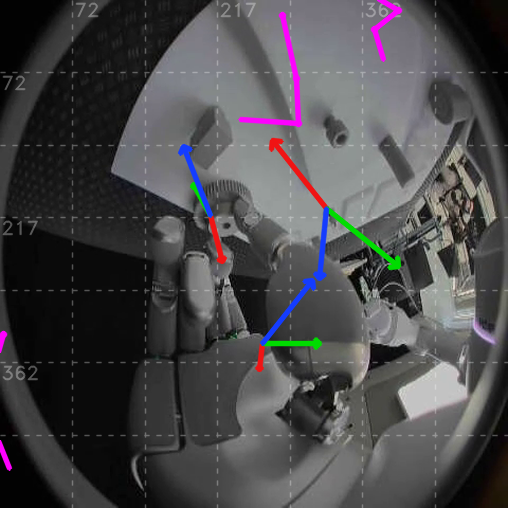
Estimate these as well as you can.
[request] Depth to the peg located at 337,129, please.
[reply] about 6.1 cm
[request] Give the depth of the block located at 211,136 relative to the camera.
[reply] about 5.7 cm
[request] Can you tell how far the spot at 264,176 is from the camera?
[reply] about 12.1 cm
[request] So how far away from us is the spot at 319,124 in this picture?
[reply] about 7.1 cm
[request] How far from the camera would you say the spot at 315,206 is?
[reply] about 18.1 cm
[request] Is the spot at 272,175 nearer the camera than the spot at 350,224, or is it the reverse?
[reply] the spot at 272,175
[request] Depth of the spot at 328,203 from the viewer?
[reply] about 18.0 cm
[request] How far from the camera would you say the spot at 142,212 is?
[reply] about 12.1 cm
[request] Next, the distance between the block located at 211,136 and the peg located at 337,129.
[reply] about 7.0 cm
